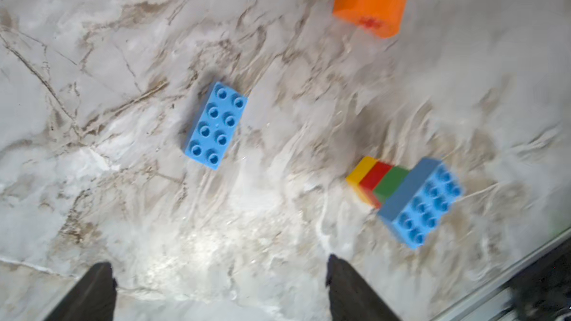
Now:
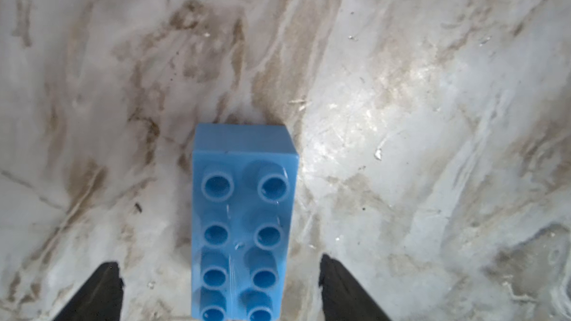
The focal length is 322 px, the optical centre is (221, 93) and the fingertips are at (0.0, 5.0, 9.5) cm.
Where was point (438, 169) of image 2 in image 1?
[286, 141]
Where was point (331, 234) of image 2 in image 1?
[242, 154]
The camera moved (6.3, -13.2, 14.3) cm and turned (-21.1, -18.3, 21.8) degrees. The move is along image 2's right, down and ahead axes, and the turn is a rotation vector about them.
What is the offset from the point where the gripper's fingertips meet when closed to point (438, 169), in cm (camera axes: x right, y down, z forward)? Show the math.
Same point in image 1: (286, 141)
Lens distortion: small
Corrected for the turn = (286, 141) rotated by (21.1, 18.3, -21.8) degrees = (399, -34)
Parallax in y = -34 - 169 = -203 px
Pixels from centre = -34 - 93 = -127 px
Depth = (focal length * move down - pixels from centre * move ahead) / parallax = (322 * (-13.2) - (-127) * 14.3) / (-203) = (-4250.4 - (-1816.1)) / (-203) = -2434.3 / (-203) = 12.0 cm
Right of the camera ~ 8.1 cm
Down from the camera ~ 2.6 cm
Offset = (right, down, depth) - fingertips = (8.1, 2.6, 12.0) - (0.0, 5.0, 9.5) = (8.1, -2.4, 2.5) cm
Between the fingers? no
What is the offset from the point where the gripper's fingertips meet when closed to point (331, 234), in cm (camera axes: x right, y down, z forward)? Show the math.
Same point in image 1: (242, 154)
Lens distortion: small
Corrected for the turn = (242, 154) rotated by (21.1, 18.3, -21.8) degrees = (350, 2)
Parallax in y = 2 - 234 = -232 px
Pixels from centre = 2 - 93 = -91 px
Depth = (focal length * move down - pixels from centre * move ahead) / parallax = (322 * (-13.2) - (-91) * 14.3) / (-232) = (-4250.4 - (-1301.3)) / (-232) = -2949.1 / (-232) = 12.7 cm
Right of the camera ~ 4.4 cm
Down from the camera ~ 5.2 cm
Offset = (right, down, depth) - fingertips = (4.4, 5.2, 12.7) - (0.0, 5.0, 9.5) = (4.4, 0.2, 3.2) cm
Between the fingers? no
